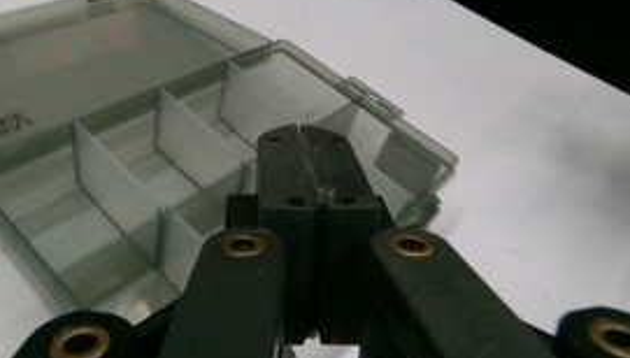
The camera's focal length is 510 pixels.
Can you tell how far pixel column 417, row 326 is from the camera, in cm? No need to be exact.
6
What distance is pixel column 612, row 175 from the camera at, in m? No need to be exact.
0.39
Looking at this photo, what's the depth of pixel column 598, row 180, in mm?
383
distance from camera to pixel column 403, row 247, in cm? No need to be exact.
8
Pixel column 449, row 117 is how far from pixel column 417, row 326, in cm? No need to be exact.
34
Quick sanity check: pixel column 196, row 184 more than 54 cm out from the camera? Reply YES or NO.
NO
